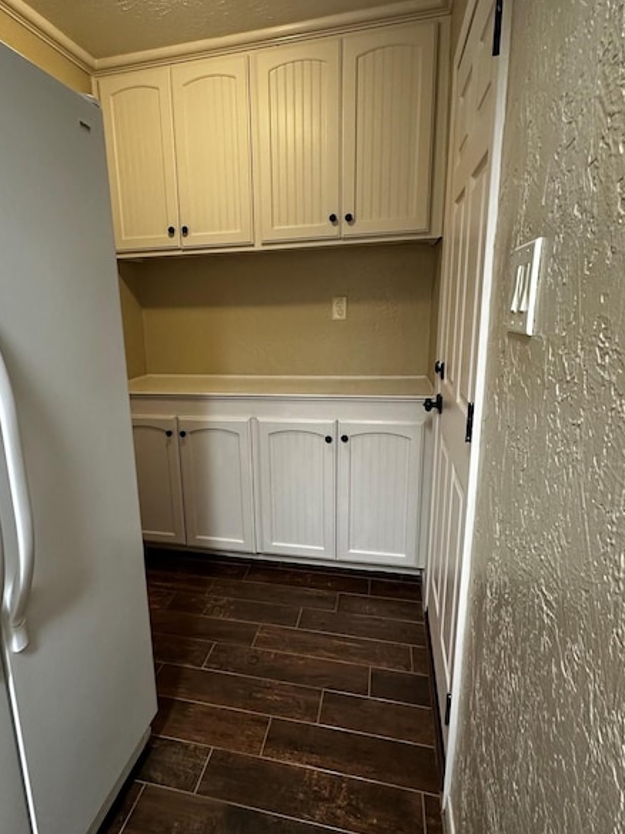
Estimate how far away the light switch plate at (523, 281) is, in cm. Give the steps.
Edge pixels: (530, 241), (520, 336)
Actual size ~ 14.6 cm
Size in pixels = sqrt((530 - 520)**2 + (336 - 241)**2) = 96 px
Focal length ~ 480 px
Distance = focal length * actual size / size in pixels = 480 * 14.6 / 96 = 73.0 cm
